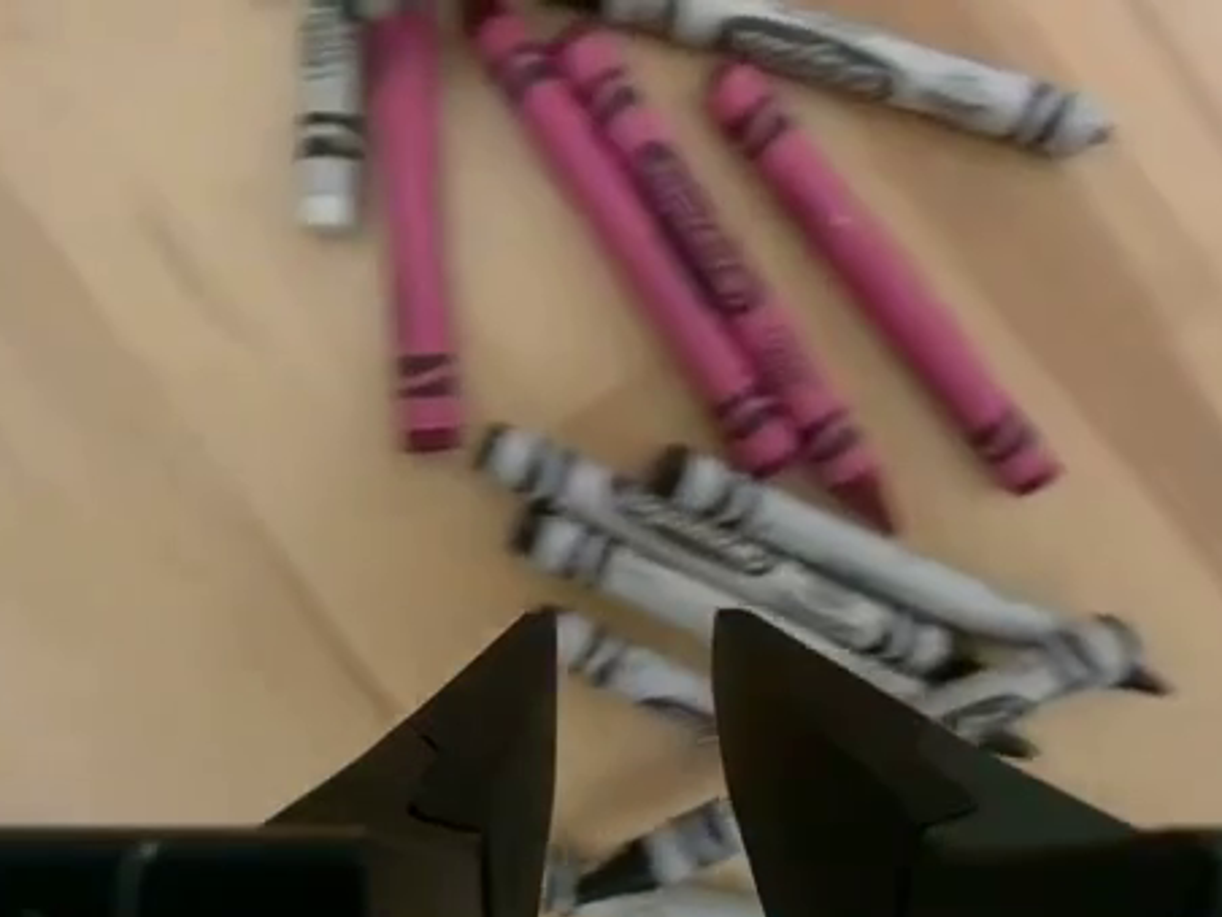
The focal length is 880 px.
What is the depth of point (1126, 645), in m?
0.14
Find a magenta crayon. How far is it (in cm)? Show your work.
Position in the image: (882, 282)
Edge pixels: (719, 69), (1041, 486)
Size in the image = √((1041 - 719)² + (486 - 69)²) = 527 px
Physical size ≈ 8.2 cm
Distance from the camera = focal length · physical size / size in the image = 880 · 8.2 / 527 = 13.7 cm
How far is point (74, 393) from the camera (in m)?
0.13
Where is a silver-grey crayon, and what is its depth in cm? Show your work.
Position in the image: (528, 463)
Edge pixels: (485, 443), (942, 664)
Size in the image = √((942 - 485)² + (664 - 443)²) = 508 px
Physical size ≈ 7.8 cm
Distance from the camera = focal length · physical size / size in the image = 880 · 7.8 / 508 = 13.5 cm
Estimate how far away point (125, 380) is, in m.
0.14
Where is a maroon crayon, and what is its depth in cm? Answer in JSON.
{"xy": [588, 55], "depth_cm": 12.7}
